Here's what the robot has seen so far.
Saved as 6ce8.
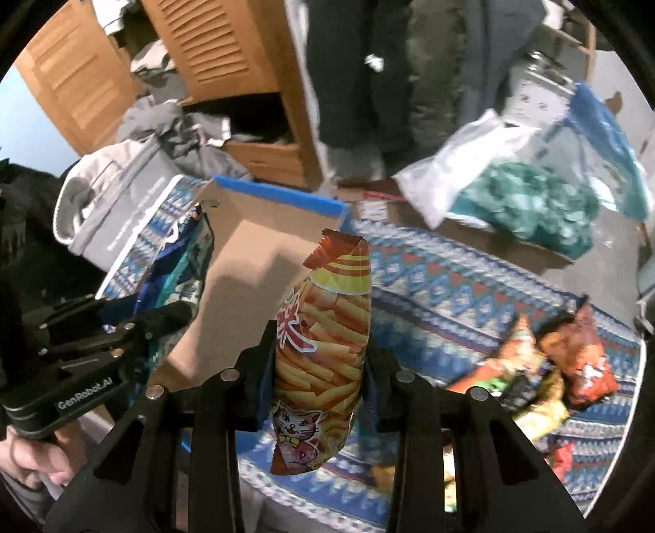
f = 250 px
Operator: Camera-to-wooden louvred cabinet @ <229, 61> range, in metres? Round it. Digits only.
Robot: 0.48
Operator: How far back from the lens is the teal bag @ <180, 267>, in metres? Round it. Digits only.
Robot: 0.13
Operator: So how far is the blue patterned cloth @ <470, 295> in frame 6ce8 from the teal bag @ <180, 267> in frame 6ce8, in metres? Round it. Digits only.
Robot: 0.32
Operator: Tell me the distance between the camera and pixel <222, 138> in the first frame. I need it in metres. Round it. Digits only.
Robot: 0.82
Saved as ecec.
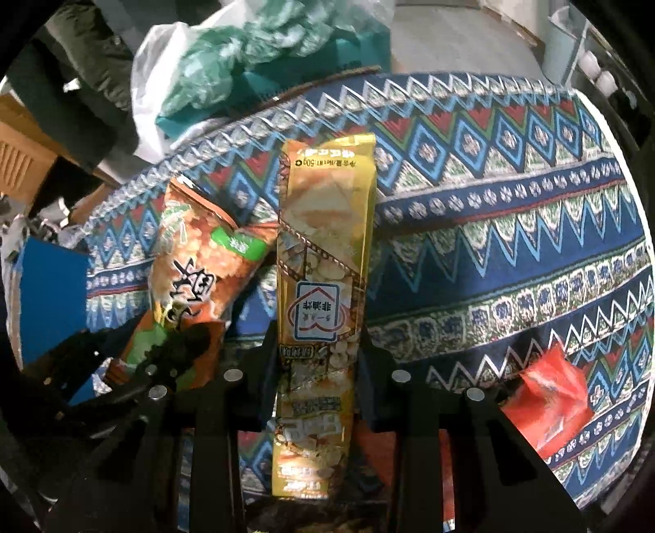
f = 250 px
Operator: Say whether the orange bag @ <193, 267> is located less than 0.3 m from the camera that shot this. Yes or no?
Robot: Yes
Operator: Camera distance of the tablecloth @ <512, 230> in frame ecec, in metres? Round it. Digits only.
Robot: 0.13
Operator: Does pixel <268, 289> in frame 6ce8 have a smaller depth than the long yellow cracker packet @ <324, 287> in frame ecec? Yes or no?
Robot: No
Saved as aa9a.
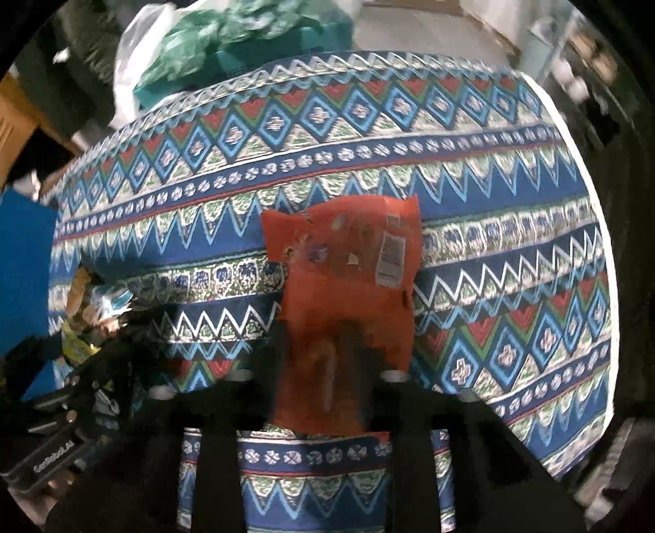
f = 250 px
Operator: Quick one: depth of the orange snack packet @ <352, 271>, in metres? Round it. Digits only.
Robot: 0.13
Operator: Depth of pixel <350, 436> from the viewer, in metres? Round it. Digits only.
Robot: 0.13
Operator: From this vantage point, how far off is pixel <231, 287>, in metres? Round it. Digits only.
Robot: 0.16
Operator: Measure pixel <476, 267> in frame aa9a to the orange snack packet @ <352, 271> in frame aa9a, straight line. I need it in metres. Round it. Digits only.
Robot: 0.09
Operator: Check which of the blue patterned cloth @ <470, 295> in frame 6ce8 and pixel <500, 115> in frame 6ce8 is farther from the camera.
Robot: pixel <500, 115> in frame 6ce8
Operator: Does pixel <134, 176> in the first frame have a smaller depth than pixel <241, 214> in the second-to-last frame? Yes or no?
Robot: No
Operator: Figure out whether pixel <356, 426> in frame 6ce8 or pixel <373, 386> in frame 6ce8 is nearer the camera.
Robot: pixel <373, 386> in frame 6ce8
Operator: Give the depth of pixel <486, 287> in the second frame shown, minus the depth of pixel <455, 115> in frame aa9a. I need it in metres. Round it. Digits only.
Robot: -0.03
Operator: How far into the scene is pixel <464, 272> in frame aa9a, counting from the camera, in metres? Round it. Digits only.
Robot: 0.15
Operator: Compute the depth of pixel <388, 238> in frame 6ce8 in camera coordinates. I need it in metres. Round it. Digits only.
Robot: 0.33
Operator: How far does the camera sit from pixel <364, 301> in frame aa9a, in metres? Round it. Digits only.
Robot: 0.12
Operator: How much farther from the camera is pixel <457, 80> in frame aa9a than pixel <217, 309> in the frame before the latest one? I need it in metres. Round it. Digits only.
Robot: 0.03
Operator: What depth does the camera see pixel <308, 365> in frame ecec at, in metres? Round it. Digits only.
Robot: 0.09
